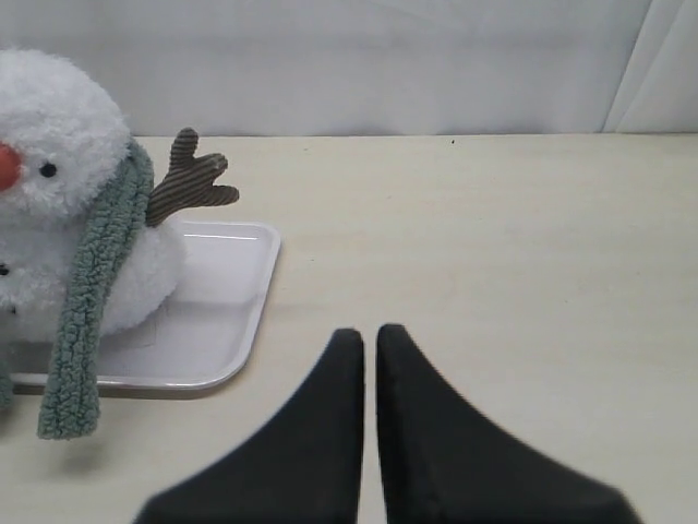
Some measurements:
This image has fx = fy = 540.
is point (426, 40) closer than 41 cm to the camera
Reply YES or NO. NO
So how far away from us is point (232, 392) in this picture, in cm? Approximately 34.7 cm.
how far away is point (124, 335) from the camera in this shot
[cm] 38.8 cm from the camera.
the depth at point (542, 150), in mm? 663 mm or so.
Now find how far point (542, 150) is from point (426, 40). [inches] approx 7.6 in
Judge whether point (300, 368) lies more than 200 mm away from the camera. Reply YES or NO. YES
